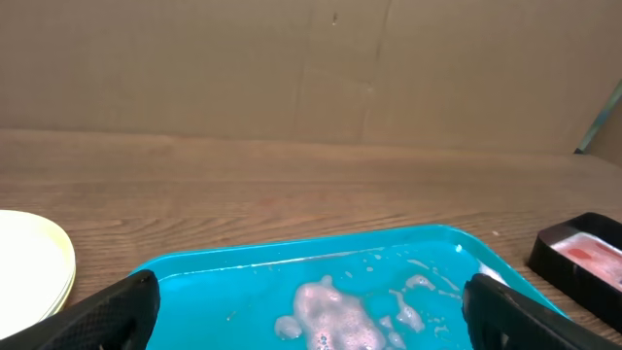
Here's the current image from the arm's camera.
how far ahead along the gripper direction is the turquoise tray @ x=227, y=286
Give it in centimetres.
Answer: 15.4
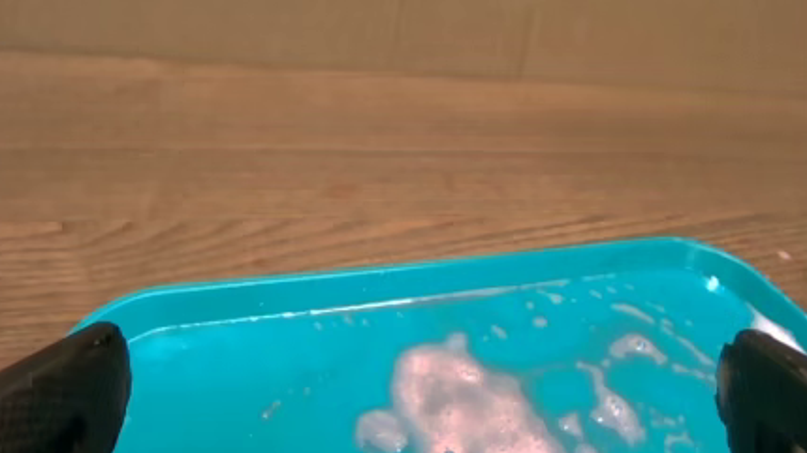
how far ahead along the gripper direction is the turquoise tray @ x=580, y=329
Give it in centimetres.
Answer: 19.7
